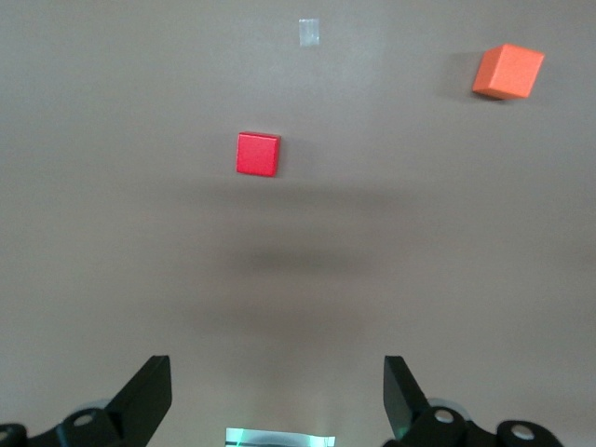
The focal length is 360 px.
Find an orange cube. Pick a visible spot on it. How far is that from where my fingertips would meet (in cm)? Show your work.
Where the fingertips would meet: at (278, 363), depth ≈ 16.4 cm
Orange cube: at (507, 72), depth ≈ 41.4 cm
Ahead = object depth − fingertip depth = 41.4 − 16.4 = 25.0 cm
Right of the fingertips ≈ 25.0 cm
Down from the fingertips ≈ -24.2 cm
Distance = √(ahead² + right² + down²) = √(25.0² + 25.0² + (-24.2)²) = 42.8 cm
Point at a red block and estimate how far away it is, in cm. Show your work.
Position in the image: (257, 155)
Opposite edges: (237, 151), (278, 156)
Size in pixels = √((278 − 237)² + (156 − 151)²) = 41 px
Actual size ≈ 5.1 cm
Depth = focal length × actual size ÷ size in pixels = 360 × 5.1 ÷ 41 = 44.8 cm
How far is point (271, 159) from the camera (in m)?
0.449
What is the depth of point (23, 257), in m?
0.544
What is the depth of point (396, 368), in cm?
13.5
